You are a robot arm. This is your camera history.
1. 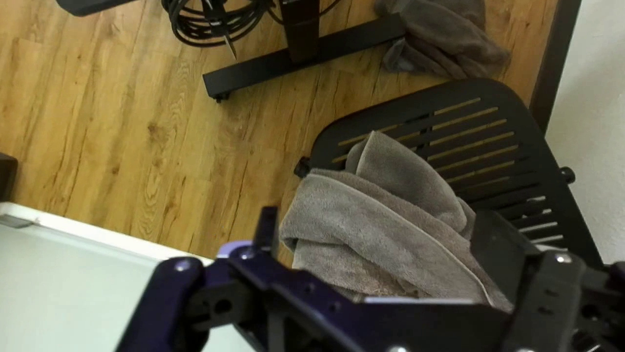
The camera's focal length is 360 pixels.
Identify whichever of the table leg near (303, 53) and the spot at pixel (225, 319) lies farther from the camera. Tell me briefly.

The table leg near (303, 53).

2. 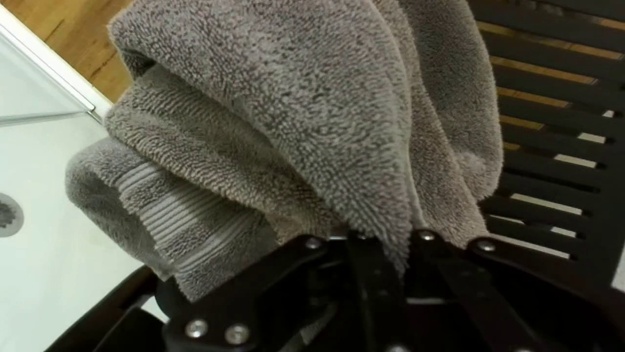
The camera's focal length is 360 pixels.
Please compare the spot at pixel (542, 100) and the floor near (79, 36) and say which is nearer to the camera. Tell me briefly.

The nearer one is the spot at pixel (542, 100).

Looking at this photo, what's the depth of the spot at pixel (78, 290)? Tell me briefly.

91.7 centimeters from the camera.

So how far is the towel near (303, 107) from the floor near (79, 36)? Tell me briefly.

Estimated: 82.8 centimeters.

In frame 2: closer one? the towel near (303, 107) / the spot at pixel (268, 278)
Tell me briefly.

The spot at pixel (268, 278), by the look of it.

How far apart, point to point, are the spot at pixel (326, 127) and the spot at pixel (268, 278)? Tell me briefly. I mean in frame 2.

They're about 5.6 centimeters apart.

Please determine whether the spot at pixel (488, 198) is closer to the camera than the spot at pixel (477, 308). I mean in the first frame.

No

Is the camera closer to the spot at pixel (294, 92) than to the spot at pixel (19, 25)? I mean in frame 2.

Yes

